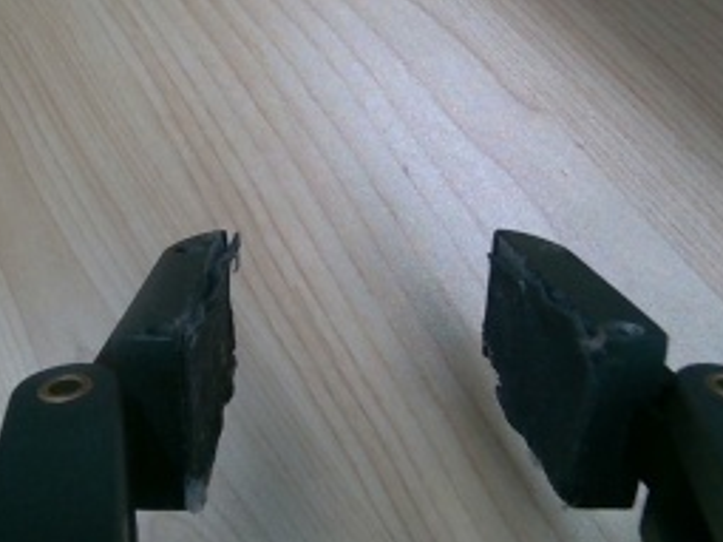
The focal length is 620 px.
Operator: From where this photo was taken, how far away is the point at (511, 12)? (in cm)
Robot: 15.9 centimeters
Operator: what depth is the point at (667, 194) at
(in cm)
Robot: 14.2 centimeters
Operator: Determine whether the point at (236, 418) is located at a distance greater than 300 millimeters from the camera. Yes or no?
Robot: no
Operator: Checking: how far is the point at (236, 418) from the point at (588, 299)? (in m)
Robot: 0.093 meters
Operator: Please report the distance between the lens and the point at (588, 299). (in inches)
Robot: 3.1 inches
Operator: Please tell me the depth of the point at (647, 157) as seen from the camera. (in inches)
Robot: 5.7 inches
